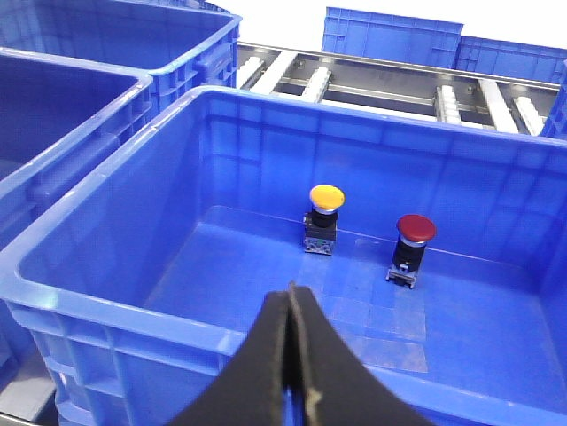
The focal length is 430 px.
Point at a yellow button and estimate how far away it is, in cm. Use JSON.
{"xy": [328, 197], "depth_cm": 45.4}
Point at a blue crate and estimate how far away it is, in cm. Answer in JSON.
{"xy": [368, 35], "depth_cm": 113.3}
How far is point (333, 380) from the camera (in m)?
0.07
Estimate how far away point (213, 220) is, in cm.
52.3
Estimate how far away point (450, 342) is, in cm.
40.7
